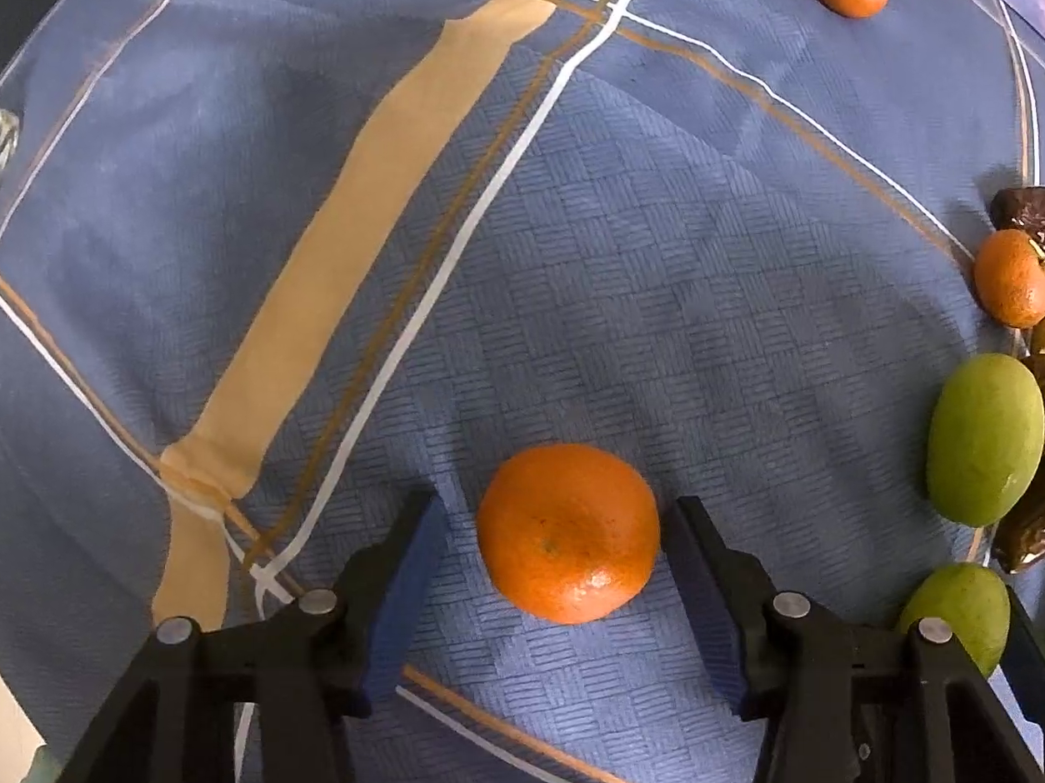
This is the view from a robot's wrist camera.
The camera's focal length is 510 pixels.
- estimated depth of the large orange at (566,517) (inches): 3.6
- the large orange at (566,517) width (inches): 1.4
